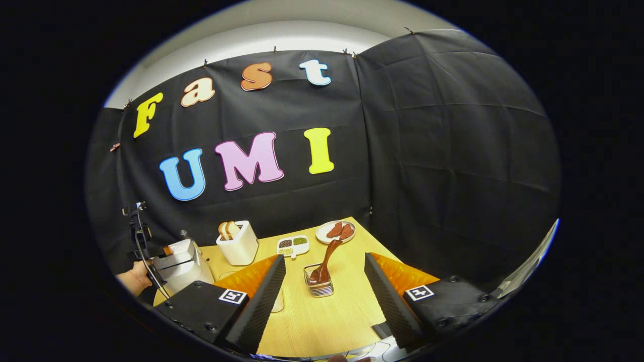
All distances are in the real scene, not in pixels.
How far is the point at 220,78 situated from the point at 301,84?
1.832 ft

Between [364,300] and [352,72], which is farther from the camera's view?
[352,72]

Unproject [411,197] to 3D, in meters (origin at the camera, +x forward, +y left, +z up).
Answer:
(0.814, -0.503, -0.086)

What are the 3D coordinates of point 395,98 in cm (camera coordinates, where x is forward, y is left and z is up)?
(73.9, -42.1, 56.5)

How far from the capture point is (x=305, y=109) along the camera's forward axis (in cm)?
87.4

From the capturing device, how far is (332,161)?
0.979m

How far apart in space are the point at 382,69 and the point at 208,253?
1.646 meters

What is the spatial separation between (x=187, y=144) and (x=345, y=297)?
1128 millimetres

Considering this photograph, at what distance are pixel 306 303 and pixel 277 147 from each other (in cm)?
84.5

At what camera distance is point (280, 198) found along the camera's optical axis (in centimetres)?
91.5

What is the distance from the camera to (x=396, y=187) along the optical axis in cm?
90.7

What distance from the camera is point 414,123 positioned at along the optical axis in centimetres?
69.2

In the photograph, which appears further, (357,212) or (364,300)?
(357,212)

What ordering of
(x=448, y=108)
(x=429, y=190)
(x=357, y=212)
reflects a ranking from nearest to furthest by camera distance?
(x=448, y=108), (x=429, y=190), (x=357, y=212)

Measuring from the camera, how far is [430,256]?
2.314 ft

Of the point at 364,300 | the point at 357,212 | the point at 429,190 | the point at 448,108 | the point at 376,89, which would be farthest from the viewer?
the point at 357,212

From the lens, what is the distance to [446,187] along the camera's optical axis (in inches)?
24.16

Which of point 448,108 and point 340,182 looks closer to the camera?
point 448,108

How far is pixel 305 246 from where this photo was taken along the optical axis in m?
0.682

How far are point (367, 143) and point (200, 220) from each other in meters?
1.240

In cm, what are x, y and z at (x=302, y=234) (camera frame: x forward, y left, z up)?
(80.9, 10.5, -29.5)

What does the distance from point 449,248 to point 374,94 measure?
3.726 feet

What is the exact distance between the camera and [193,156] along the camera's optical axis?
0.704 meters
